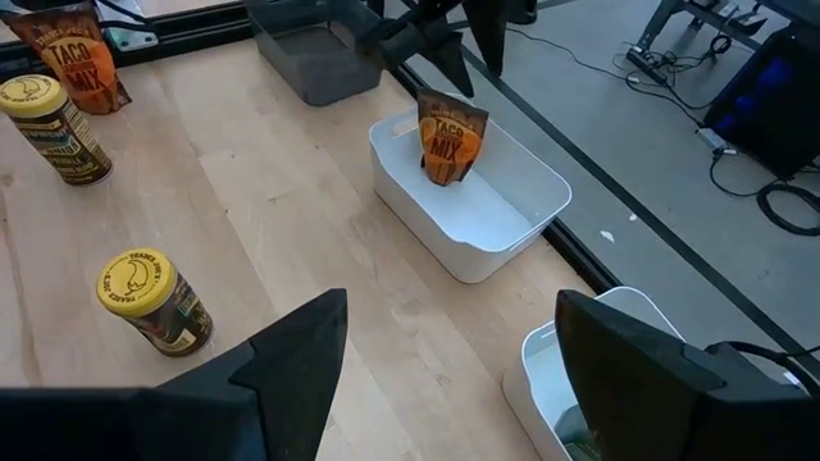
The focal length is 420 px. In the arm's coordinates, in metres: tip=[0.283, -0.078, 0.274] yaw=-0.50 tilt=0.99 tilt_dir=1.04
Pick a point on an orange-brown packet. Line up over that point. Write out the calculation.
Orange-brown packet: at (447, 141)
Going straight down, the gripper lands at: (403, 455)
Error right in the picture: about 0.041 m
Error up in the picture: about 0.305 m
Picture right, in the arm's axes = (cos(yaw), sin(yaw)) = (cos(-0.50), sin(-0.50)) = (0.878, -0.479)
Picture up, in the arm's axes = (-sin(yaw), cos(yaw)) = (0.479, 0.878)
Move = error right * picture right + error up * picture up = 0.041 * (0.878, -0.479) + 0.305 * (0.479, 0.878) = (0.182, 0.248) m
New position = tip + move = (0.283, -0.078) + (0.182, 0.248) = (0.465, 0.170) m
Length of the move = sqrt(0.182^2 + 0.248^2) = 0.308 m
Lined up already (within 0.02 m)? 0.308 >= 0.02, so no
